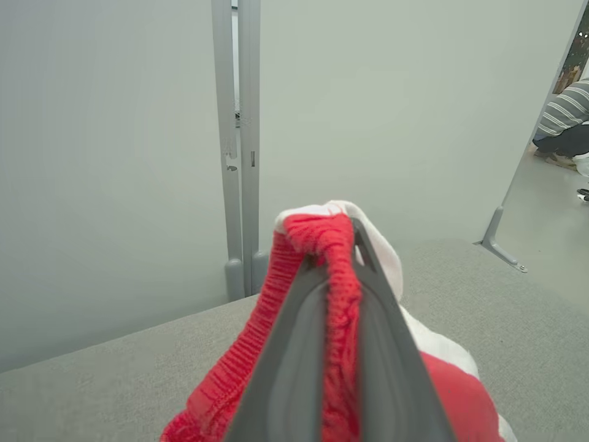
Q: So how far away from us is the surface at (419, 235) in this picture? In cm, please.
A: Approximately 97.6cm.
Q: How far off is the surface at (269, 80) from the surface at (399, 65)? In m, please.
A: They're about 0.310m apart.
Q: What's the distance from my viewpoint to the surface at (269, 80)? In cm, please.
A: The camera is 56.3cm from the surface at (269, 80).
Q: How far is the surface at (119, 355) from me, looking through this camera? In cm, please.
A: The surface at (119, 355) sits about 38.3cm away.
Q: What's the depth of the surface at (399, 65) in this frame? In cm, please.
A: Approximately 64.5cm.
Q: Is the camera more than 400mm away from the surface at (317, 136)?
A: Yes
